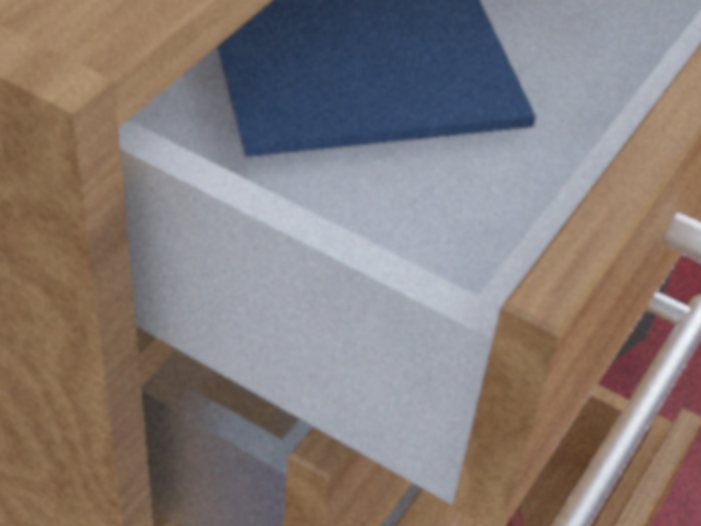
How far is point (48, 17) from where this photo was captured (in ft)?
0.834

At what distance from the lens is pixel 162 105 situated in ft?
1.188

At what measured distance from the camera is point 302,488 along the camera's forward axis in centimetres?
31.1

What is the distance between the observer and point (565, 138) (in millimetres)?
364

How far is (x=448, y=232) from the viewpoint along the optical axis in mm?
336

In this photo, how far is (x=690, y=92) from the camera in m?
0.274

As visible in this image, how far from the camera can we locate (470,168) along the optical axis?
353mm
